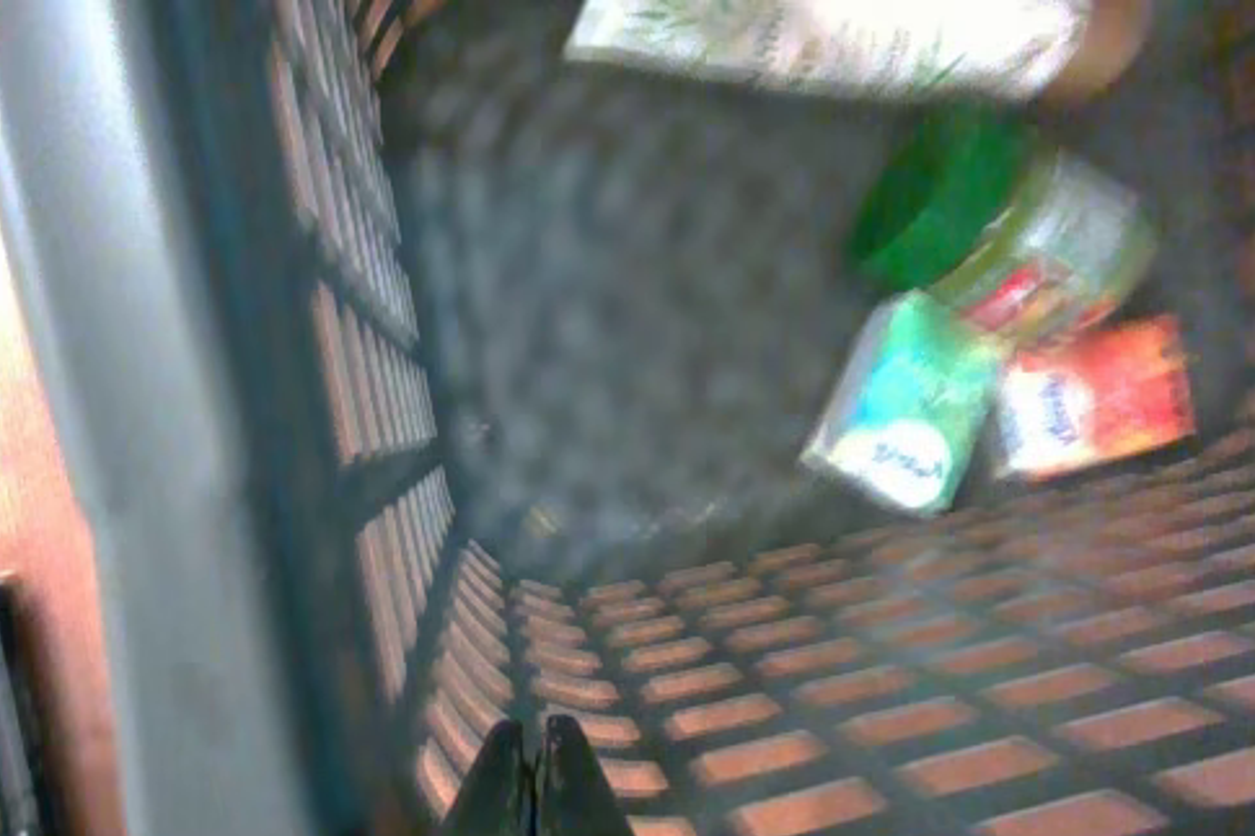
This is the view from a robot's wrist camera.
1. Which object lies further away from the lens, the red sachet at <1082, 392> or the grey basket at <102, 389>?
the red sachet
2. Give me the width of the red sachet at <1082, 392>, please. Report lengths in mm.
52 mm
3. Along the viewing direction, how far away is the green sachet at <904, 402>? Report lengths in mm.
329 mm
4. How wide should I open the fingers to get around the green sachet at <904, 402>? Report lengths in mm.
58 mm
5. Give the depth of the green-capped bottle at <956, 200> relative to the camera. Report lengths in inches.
11.9 in
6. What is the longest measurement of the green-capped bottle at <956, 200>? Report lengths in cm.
10.0 cm
